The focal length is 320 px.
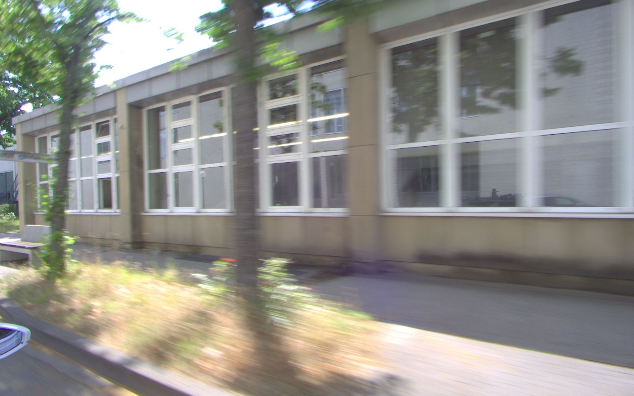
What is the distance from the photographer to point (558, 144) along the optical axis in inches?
206

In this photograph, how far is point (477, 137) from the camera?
547 centimetres

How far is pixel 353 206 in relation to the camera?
605 centimetres

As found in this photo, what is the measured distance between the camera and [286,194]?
595 inches

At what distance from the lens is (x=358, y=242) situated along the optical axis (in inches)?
237

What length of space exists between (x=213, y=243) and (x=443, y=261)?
18.6 ft

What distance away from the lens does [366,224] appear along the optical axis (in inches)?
233

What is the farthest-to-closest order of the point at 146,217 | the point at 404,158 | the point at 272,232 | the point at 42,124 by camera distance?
the point at 42,124, the point at 146,217, the point at 272,232, the point at 404,158

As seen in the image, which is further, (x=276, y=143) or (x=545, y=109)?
(x=276, y=143)

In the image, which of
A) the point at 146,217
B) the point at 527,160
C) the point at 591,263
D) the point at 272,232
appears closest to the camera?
the point at 591,263

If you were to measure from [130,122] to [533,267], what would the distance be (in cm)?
1061

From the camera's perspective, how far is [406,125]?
21.1 ft

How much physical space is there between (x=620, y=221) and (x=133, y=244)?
11.2m

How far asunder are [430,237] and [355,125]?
2.36 m

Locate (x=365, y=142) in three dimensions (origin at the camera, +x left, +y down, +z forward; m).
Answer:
(-0.88, -1.09, 5.92)

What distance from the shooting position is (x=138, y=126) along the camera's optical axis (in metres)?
9.88

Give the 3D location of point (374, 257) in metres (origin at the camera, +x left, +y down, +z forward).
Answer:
(-1.03, 0.94, 5.87)

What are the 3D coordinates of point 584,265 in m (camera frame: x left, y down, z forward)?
(-3.83, 0.85, 4.65)

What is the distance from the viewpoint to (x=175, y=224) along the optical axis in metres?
9.21

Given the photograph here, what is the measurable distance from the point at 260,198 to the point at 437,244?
3.55 meters

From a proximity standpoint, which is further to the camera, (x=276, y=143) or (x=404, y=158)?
(x=276, y=143)

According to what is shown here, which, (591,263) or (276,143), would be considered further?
(276,143)

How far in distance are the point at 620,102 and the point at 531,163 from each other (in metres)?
1.49
